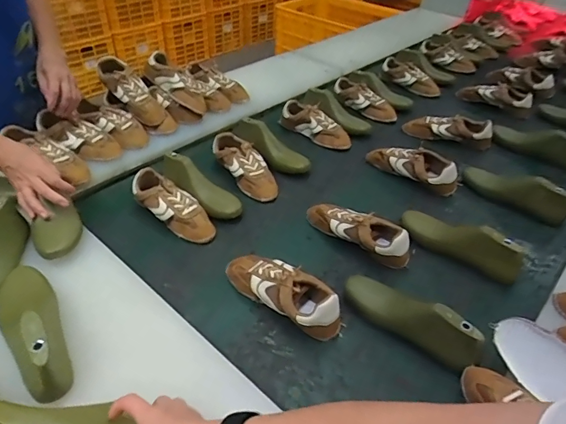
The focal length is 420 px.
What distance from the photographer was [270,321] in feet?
2.278

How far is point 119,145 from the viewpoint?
0.977m

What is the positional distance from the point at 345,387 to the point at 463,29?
6.408ft

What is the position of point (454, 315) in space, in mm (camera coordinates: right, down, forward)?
(254, 153, 624)

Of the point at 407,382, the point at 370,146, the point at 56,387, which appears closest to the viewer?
the point at 56,387

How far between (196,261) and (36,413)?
0.382 metres

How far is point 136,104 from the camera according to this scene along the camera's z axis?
103.2cm

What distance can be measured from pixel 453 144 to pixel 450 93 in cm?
44.3

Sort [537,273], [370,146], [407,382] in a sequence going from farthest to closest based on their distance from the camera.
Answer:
[370,146], [537,273], [407,382]

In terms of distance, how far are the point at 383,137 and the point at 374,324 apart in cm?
68.1

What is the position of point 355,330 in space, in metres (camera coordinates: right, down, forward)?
(0.118, 0.194, 0.688)

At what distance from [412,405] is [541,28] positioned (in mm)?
2707

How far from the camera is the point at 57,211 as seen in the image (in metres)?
0.752

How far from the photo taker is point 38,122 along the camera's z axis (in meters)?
0.970

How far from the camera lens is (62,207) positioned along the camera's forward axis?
0.754 metres

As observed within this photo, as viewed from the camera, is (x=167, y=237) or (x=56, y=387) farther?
(x=167, y=237)

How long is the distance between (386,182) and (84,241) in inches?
27.87

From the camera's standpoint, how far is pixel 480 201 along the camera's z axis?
39.11 inches

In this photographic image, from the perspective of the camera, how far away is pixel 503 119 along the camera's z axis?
1295mm

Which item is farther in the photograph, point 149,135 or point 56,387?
point 149,135

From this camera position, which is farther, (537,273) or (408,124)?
(408,124)

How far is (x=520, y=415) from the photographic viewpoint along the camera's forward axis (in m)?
0.278

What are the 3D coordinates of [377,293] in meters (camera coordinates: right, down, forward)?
(0.159, 0.136, 0.708)
